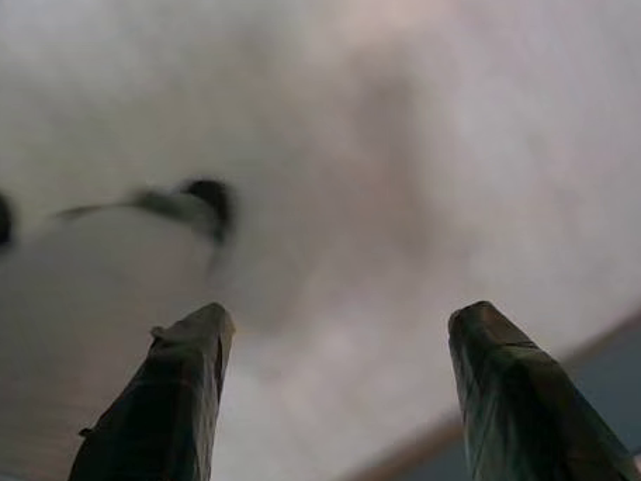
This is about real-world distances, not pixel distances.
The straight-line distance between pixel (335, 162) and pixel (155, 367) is 531 millimeters.
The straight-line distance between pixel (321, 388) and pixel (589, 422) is 575 millimeters.
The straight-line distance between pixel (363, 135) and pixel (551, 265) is 256 millimeters.
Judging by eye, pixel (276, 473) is 627 millimeters from the camera.
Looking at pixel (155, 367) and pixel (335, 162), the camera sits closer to pixel (155, 367).
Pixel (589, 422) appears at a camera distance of 72 millimeters.
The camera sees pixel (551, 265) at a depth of 653 millimeters.
